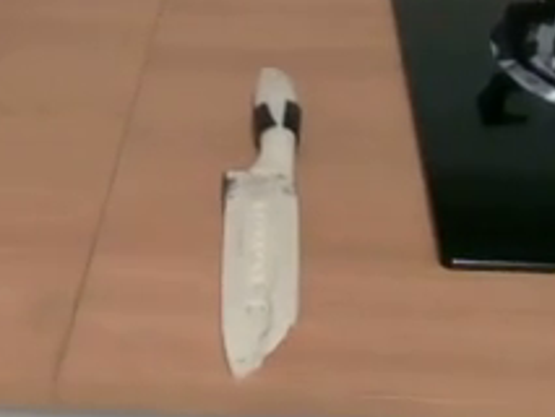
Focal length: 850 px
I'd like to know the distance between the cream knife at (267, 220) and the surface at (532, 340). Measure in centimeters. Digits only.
16.0

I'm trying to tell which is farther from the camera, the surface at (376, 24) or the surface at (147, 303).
surface at (376, 24)

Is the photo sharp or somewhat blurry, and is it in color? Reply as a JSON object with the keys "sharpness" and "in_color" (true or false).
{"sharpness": "somewhat blurry", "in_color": true}

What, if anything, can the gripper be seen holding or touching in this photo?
No gripper is visible in the photo, so it can't be seen holding or touching anything.

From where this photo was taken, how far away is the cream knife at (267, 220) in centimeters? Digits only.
49.3

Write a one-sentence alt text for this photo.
A pale knife-shaped object with dark bands on its handle lies on a wood-toned countertop beside a glossy black cooktop.

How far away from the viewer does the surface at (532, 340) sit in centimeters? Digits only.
45.2

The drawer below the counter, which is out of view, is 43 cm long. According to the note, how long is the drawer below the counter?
43 cm

